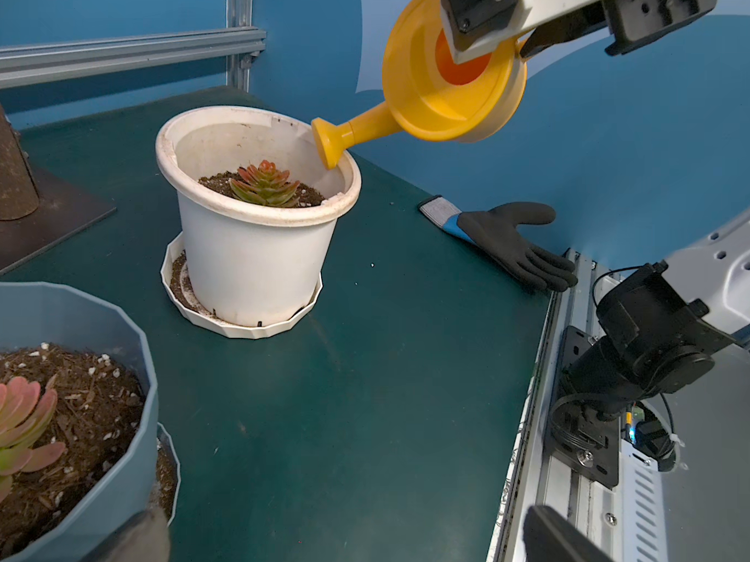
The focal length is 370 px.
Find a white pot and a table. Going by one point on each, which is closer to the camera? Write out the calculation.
White pot: at (254, 265), depth ≈ 29.8 cm
Table: at (368, 405), depth ≈ 34.2 cm
Compare the depths: 29.8 < 34.2
Answer: white pot
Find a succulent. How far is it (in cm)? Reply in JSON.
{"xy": [265, 183], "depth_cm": 31.4}
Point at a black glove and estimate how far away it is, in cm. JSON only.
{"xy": [510, 238], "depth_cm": 53.8}
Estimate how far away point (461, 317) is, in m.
0.45
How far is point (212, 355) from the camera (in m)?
0.33
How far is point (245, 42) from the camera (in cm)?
66.0
